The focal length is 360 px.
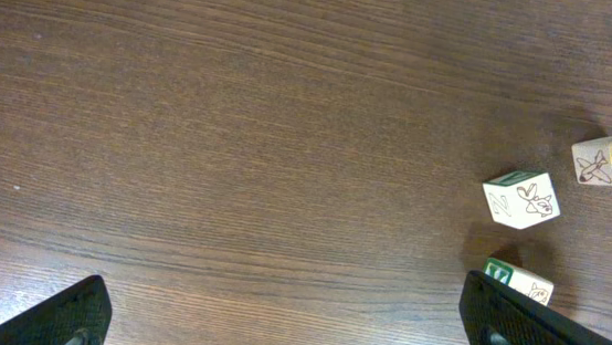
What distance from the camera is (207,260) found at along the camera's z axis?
0.855 feet

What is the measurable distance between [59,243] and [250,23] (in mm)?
212

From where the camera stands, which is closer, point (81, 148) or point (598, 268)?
point (81, 148)

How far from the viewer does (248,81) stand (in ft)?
0.843

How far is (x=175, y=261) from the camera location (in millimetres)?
259

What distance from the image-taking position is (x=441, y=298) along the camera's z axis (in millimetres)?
276

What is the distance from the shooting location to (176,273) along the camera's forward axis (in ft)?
0.850

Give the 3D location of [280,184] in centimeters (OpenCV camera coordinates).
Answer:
(-1.9, 0.8, 26.2)

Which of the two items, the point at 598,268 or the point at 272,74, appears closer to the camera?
the point at 272,74

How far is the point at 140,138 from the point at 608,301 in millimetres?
374

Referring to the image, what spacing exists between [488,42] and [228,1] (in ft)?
0.637

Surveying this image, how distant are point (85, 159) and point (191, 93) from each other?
0.297 feet

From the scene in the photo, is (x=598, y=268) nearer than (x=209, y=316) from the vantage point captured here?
No

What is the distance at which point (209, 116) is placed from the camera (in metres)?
0.256

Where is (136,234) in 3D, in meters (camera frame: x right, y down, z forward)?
(-0.124, 0.046, 0.255)

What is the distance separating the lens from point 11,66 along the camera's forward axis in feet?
0.795

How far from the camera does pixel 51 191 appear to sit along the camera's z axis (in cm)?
24.9

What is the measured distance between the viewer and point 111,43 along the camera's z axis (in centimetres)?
24.7

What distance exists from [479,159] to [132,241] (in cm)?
26.4

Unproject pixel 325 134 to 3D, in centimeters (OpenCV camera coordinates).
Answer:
(1.4, -2.8, 26.3)

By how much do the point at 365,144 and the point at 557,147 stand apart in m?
0.147
